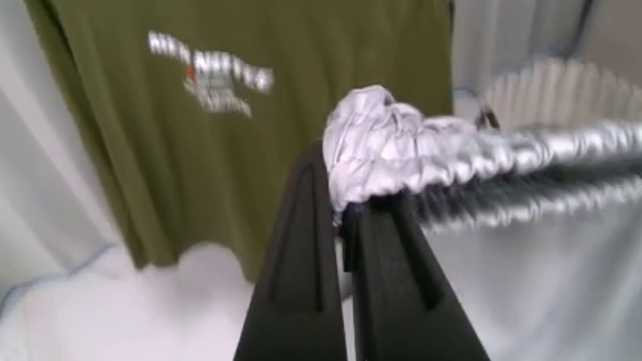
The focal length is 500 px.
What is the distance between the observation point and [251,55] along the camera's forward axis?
478mm

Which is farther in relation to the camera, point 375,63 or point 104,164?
point 104,164

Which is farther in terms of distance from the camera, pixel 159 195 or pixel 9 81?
pixel 9 81

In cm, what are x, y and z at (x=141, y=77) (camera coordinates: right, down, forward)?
(-20.0, -11.5, 54.0)

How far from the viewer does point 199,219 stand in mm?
700

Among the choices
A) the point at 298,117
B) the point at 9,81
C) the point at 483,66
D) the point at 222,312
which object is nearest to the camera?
the point at 298,117

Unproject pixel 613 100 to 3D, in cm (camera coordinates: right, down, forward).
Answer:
(56.3, -15.5, 98.5)

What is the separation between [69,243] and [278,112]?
40.14 inches

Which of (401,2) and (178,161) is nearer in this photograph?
(401,2)

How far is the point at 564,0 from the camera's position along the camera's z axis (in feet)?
5.43

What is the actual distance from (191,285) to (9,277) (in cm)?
50.2

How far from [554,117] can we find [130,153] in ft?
2.92

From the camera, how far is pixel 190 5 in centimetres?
45.1

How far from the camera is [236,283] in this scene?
4.100 ft

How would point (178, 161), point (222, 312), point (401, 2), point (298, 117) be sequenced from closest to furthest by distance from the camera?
point (401, 2) → point (298, 117) → point (178, 161) → point (222, 312)

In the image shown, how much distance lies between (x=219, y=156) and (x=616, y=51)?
135.7 cm

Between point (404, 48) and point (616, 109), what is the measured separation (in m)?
0.75

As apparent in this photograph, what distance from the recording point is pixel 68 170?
3.770ft

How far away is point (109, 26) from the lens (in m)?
0.49

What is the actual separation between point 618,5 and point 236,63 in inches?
52.93

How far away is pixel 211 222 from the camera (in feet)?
2.29

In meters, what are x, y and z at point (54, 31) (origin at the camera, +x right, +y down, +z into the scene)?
(-0.288, -0.161, 0.515)

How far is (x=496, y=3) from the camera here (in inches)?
58.29
